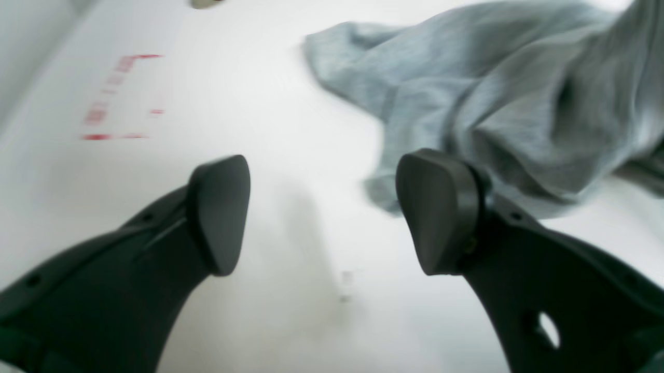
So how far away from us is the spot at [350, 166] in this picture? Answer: 270 millimeters
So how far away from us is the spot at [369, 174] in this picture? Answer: 263 millimeters
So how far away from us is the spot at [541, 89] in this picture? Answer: 221 millimeters
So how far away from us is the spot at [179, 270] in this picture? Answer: 77 millimeters
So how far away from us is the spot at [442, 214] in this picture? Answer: 79 millimeters
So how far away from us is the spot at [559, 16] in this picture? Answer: 287 millimeters
